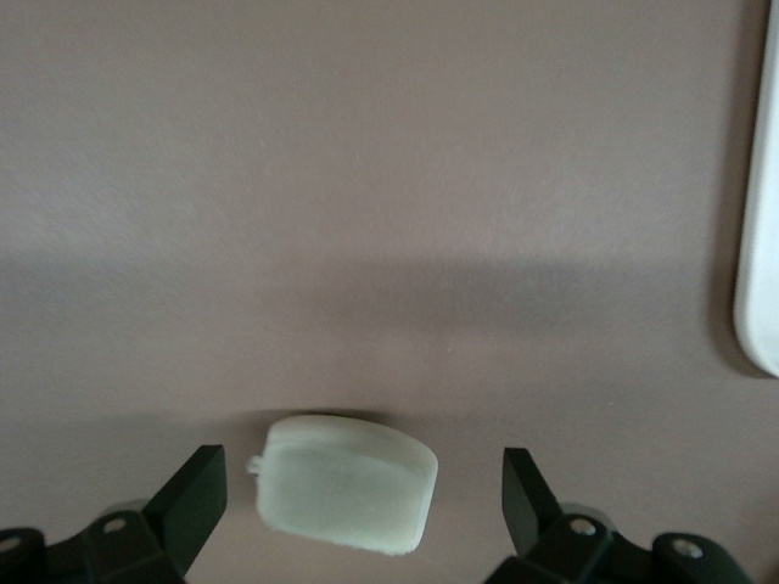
| fingertip offset to the bun at (349, 484) | left 0.6 centimetres, down 1.1 centimetres, forward 1.5 centimetres |
